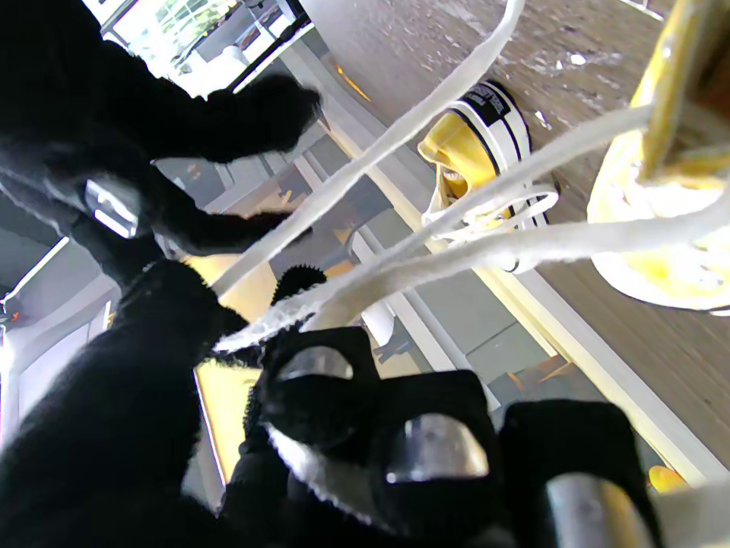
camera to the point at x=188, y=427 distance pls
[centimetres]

I'd estimate 7cm.

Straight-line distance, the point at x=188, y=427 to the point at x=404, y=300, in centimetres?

Best guess: 55cm.

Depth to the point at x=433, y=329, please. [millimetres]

Estimated at 569mm.

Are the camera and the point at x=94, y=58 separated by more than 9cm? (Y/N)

Y.

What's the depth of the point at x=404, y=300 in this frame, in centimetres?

It's 61cm away.

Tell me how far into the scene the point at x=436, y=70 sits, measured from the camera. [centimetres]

The camera is 38cm from the point at x=436, y=70.

